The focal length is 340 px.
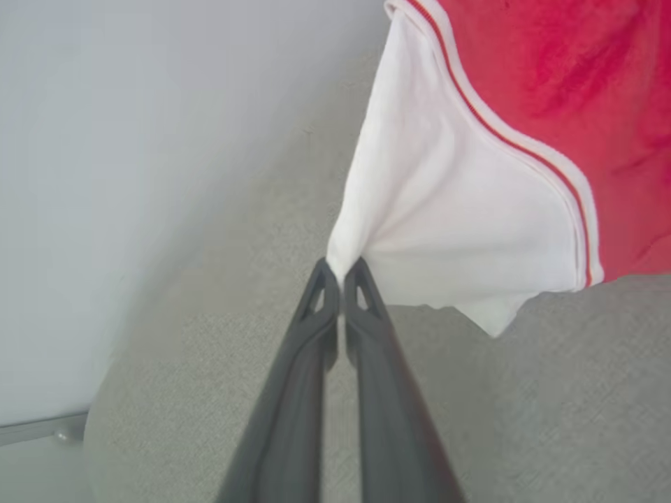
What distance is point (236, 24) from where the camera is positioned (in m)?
0.381

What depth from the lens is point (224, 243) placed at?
35.8 centimetres

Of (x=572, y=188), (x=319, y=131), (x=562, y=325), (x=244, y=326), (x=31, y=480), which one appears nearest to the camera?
(x=572, y=188)

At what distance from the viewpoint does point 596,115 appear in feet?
0.566

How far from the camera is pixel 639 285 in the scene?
20.0 cm

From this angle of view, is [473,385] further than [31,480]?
No

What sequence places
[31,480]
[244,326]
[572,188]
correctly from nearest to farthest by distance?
[572,188] → [244,326] → [31,480]

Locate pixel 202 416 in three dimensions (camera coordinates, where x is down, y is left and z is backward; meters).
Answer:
(0.144, 0.115, -0.306)

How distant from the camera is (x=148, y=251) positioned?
0.532m

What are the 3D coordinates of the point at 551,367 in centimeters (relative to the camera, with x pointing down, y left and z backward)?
(7.4, -13.7, -20.9)

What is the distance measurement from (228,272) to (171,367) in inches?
4.16

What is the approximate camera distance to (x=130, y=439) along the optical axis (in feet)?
1.114

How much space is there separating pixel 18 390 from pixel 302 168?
0.581 meters

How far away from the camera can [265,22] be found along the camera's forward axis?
0.396 meters

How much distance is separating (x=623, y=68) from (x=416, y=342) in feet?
0.678

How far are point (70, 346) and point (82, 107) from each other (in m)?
0.410

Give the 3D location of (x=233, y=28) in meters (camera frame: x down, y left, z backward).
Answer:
(-0.253, 0.116, -0.382)

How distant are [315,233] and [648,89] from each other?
0.812 feet

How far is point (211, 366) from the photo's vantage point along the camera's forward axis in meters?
0.317

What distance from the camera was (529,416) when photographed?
208 millimetres

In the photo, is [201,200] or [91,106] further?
[201,200]

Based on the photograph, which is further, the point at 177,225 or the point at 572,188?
the point at 177,225

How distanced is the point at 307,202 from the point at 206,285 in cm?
13.3
